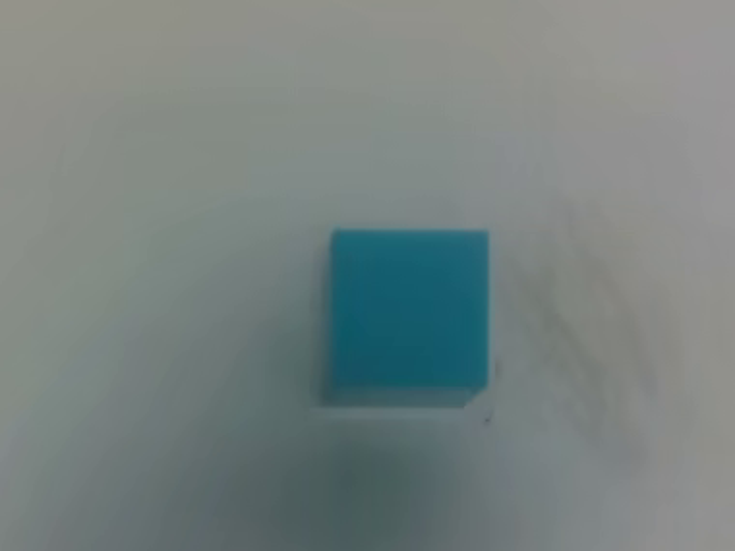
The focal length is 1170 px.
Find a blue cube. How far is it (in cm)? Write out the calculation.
Position in the image: (409, 290)
Opposite edges: (407, 231), (407, 405)
Apparent size = 405 - 231 = 174 px
Physical size: about 4.5 cm
Depth = focal length * physical size / apparent size = 1170 * 4.5 / 174 = 30.3 cm
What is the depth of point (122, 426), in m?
0.327
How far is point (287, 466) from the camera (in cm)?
32.4
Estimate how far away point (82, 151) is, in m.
0.343
